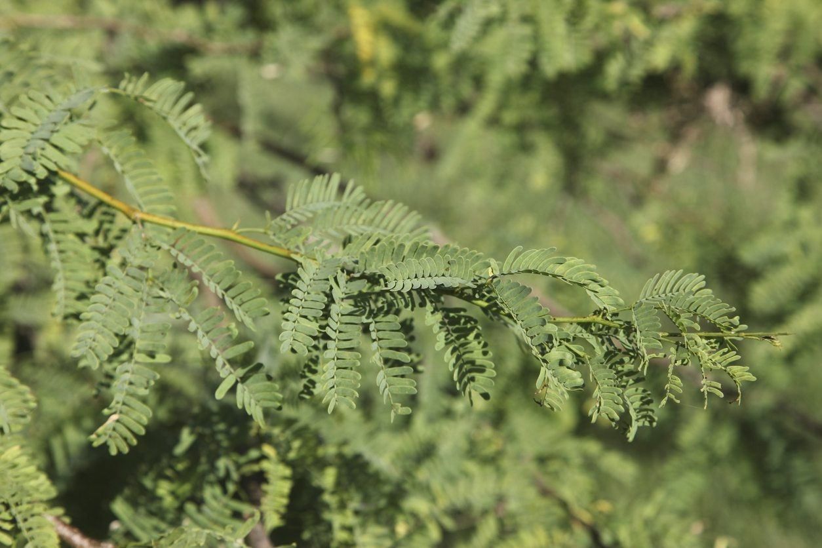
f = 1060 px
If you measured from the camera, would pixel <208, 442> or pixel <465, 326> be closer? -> Pixel <465, 326>.
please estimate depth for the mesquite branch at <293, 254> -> 14.8 inches.
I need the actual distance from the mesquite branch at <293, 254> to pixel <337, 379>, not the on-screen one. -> 2.0 inches.
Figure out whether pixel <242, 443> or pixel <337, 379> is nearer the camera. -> Pixel <337, 379>.
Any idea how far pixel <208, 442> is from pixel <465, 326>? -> 5.9 inches.
